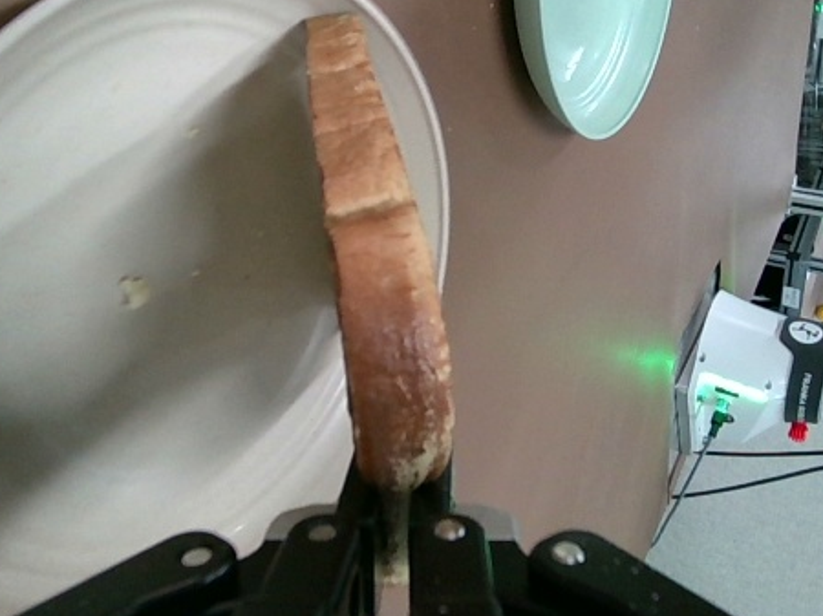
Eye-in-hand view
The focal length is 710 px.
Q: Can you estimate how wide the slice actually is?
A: 16 mm
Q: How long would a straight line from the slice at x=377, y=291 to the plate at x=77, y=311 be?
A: 105 mm
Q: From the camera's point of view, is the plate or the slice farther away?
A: the plate
